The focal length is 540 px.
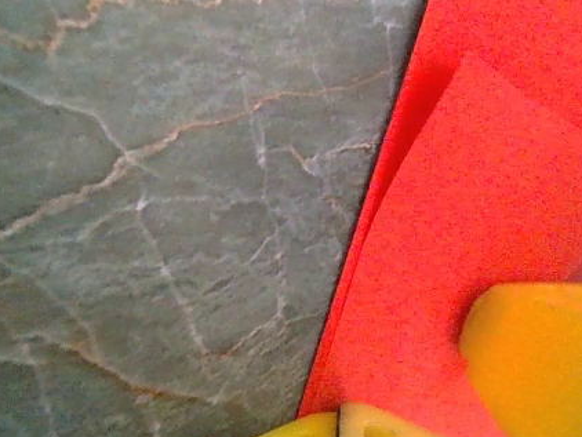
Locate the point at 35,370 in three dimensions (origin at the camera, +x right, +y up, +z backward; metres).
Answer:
(-0.028, -0.017, -0.062)

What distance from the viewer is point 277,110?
7.1cm

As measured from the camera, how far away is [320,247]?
0.080m

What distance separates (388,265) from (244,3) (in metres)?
0.046

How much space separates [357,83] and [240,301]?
0.035 meters

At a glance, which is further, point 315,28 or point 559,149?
point 559,149

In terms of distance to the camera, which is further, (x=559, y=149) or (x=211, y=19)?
(x=559, y=149)

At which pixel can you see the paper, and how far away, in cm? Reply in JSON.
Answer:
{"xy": [555, 108], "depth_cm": 10.3}

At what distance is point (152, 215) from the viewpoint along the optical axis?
6.5cm

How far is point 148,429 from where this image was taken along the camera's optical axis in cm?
7.2

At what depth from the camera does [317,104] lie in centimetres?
7.4

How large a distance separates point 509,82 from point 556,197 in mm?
28

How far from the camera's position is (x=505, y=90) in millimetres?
95

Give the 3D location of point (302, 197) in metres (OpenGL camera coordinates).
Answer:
(0.002, 0.003, -0.077)

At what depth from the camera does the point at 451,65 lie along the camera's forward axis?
0.086 metres

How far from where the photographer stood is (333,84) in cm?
7.5

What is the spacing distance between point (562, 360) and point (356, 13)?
6.2 cm
